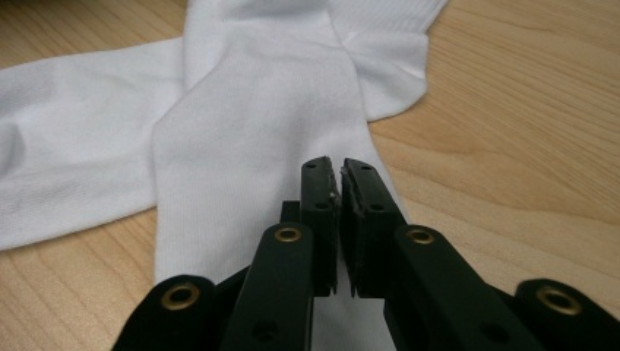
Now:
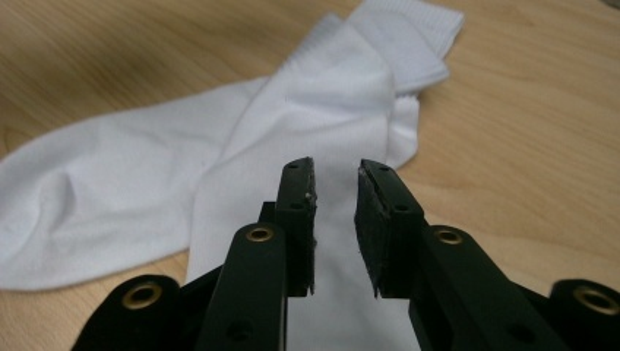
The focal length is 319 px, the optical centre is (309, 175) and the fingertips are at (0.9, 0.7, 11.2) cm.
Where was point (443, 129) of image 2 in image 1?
[449, 86]
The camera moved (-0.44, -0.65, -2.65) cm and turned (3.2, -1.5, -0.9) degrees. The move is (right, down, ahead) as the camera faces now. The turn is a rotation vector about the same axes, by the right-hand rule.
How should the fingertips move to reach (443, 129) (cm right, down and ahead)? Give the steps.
Match in image 1: (449, 86)
Lens distortion: small
Corrected for the turn = (449, 86) rotated by (-3.2, 1.5, 0.9) degrees = (458, 106)
Parallax in y = 106 - 129 = -23 px
Pixels from centre = 106 - 175 = -69 px
Depth = (focal length · move down - pixels from centre · move ahead) / parallax = (319 · (-0.65) - (-69) · (-2.65)) / (-23) = (-207.35 - 182.85) / (-23) = -390.2 / (-23) = 17.0 cm
Right of the camera = (x - centre x) · depth / focal length = (443 - 309) · 17.0 / 319 = 7.1 cm
Down from the camera = (y - centre y) · depth / focal length = (129 - 175) · 17.0 / 319 = -2.5 cm
From the fingertips = (right, down, depth) - fingertips = (7.1, -2.5, 17.0) - (0.9, 0.7, 11.2) = (6.2, -3.2, 5.8) cm
Is that point where the fingertips would close? no
